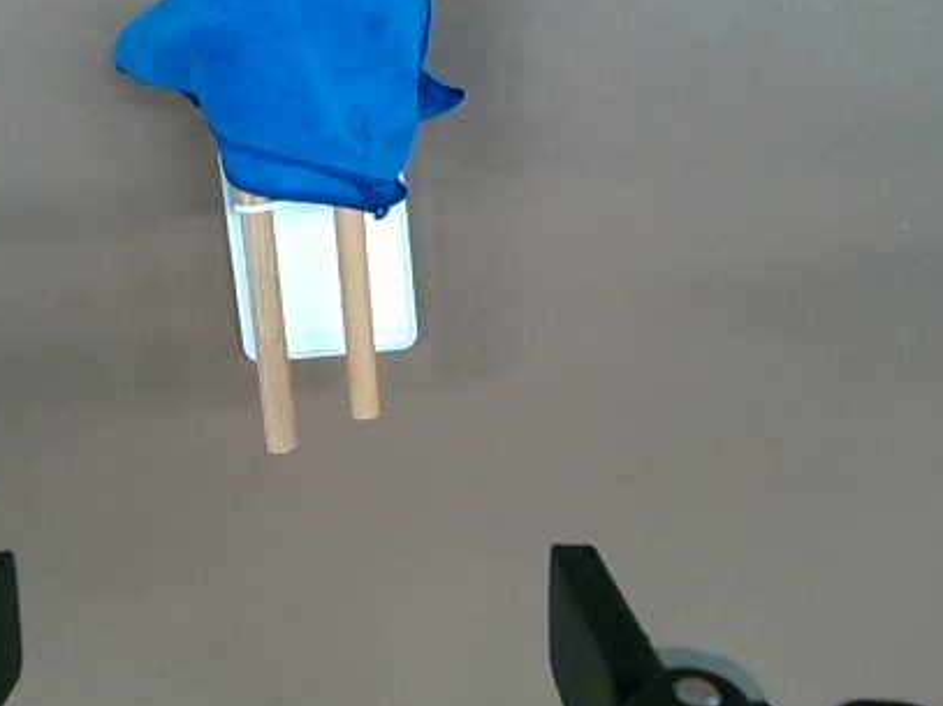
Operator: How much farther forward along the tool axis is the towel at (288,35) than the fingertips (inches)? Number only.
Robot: 8.8
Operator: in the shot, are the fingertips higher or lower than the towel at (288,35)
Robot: Lower.
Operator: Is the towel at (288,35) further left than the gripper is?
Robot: Yes.
